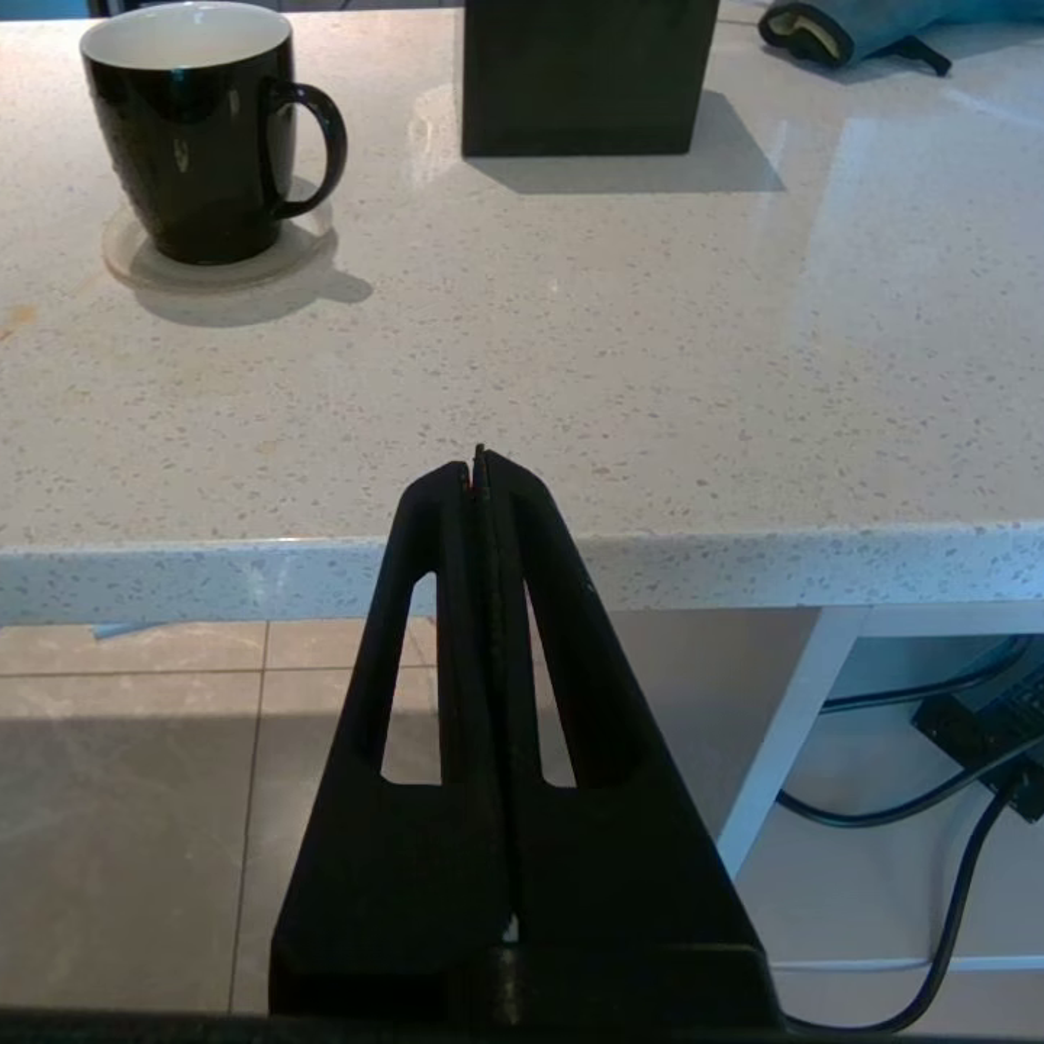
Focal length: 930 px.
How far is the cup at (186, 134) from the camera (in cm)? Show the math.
Physical size ≈ 8.8 cm
Endpoints: (114, 162), (313, 87)
Size in pixels = √((313 - 114)² + (162 - 87)²) = 213 px
Depth = focal length × physical size / size in pixels = 930 × 8.8 / 213 = 38.4 cm
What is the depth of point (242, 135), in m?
0.370
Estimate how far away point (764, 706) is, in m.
0.365
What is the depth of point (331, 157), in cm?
41.1
